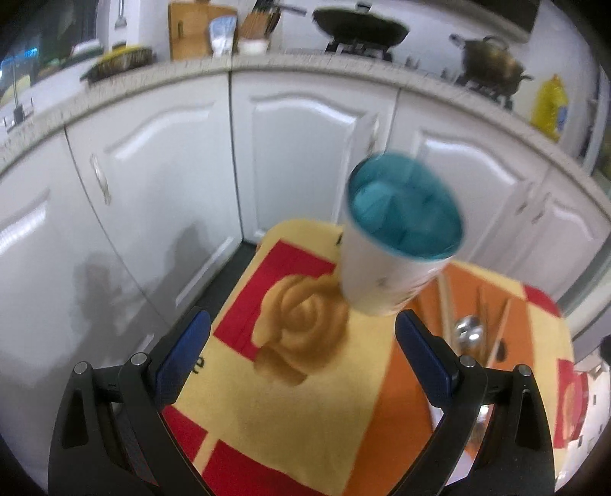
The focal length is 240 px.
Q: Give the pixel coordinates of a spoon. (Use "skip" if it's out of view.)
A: (x=470, y=330)
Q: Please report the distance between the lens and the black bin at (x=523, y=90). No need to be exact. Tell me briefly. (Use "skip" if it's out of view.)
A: skip
